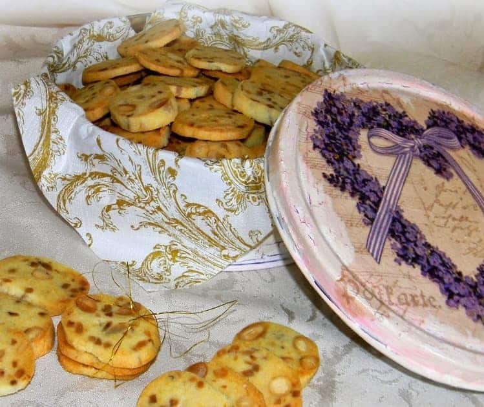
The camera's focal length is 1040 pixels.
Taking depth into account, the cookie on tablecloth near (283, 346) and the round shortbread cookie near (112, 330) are 94 mm apart.
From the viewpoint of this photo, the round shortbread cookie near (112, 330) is 552 mm away.
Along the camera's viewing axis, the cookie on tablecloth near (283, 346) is 568 mm out.
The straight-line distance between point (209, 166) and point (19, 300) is 128 mm.
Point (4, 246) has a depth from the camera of 623 mm.
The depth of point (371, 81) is 607 mm.
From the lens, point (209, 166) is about 562 mm away.
